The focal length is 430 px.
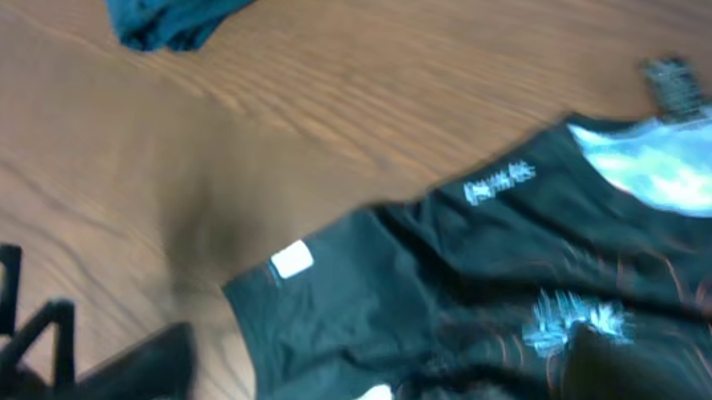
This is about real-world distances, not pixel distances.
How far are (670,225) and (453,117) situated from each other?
188 mm

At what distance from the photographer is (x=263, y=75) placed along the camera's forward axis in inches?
18.34

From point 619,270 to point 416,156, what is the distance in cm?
18.7

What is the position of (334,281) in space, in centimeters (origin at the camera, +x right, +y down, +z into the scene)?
(-1.9, 7.4, 39.7)

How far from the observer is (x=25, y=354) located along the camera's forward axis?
265 millimetres

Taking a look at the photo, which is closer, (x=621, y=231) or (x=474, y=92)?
(x=621, y=231)

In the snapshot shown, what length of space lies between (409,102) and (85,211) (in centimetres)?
41.6

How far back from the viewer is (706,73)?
1.018 feet

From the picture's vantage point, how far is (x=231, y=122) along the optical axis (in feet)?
1.553

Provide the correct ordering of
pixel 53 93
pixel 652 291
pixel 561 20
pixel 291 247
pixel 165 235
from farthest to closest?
pixel 53 93 > pixel 165 235 > pixel 291 247 > pixel 561 20 > pixel 652 291

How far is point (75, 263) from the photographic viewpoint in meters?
0.533

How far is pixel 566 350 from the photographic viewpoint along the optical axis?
0.315m

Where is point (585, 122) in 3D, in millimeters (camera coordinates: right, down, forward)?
(186, -62, 338)

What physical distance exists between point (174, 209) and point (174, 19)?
20.6 cm

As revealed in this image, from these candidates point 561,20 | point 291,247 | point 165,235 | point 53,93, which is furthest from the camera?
point 53,93

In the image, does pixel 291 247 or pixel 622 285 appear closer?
pixel 622 285

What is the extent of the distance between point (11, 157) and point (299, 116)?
0.442m

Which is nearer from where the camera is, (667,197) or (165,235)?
(667,197)

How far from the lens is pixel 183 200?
0.483 metres

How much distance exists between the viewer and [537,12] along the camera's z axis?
0.365 meters

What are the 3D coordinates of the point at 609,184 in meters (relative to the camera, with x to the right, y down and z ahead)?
(0.197, -0.012, 0.324)

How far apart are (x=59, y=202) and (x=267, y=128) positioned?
1.018ft

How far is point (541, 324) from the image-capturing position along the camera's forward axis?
1.056ft
